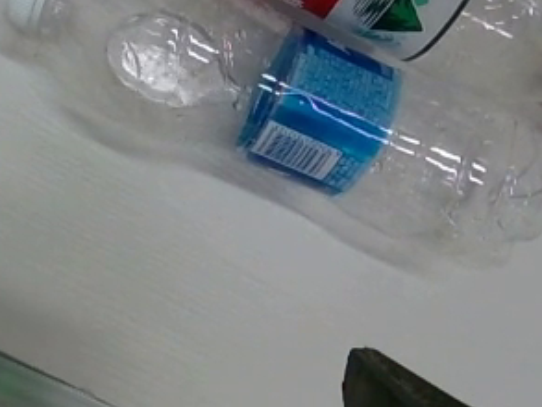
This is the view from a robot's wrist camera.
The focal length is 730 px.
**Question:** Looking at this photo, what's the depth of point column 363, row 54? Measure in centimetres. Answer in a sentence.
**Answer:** Point column 363, row 54 is at a depth of 29.0 centimetres.

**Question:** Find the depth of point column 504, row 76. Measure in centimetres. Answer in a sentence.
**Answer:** Point column 504, row 76 lies at roughly 33.7 centimetres from the camera.

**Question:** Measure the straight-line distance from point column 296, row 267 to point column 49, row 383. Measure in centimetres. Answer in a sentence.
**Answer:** Taking depth into account, point column 296, row 267 and point column 49, row 383 are 13.2 centimetres apart.

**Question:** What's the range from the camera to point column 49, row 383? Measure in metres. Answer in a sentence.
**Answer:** Point column 49, row 383 appears at a camera distance of 0.334 metres.

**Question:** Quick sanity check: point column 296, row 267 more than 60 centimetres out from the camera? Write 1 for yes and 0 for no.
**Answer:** 0

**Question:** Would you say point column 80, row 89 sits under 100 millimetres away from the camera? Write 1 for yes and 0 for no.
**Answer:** 0

